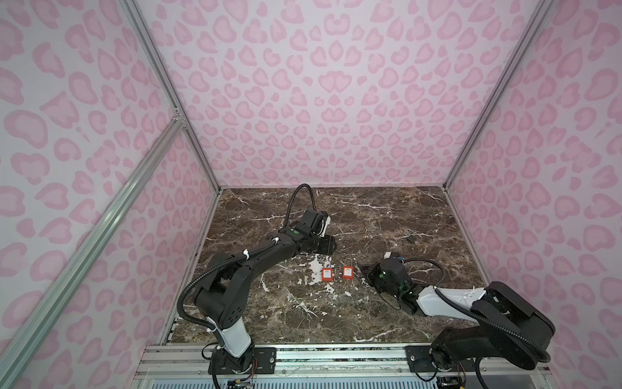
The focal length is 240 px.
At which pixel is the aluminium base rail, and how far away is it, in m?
(346, 362), 0.759 m
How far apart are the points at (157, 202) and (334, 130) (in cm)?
72.9
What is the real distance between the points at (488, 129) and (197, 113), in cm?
116.9
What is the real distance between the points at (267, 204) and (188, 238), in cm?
36.5
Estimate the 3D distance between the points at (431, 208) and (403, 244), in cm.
25.9
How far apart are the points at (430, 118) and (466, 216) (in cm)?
49.3
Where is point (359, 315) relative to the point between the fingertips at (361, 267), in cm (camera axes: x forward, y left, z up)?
-6.6, 1.7, -14.7
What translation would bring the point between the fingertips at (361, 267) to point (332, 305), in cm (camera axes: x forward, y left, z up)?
-4.4, 11.1, -12.1
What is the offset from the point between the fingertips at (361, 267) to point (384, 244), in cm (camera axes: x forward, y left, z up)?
11.1, -11.4, 6.8
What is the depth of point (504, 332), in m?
0.431
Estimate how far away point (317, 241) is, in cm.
78.0
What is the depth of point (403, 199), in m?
1.183
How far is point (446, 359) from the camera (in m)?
0.651
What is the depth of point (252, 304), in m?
0.864
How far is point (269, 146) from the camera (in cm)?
108.7
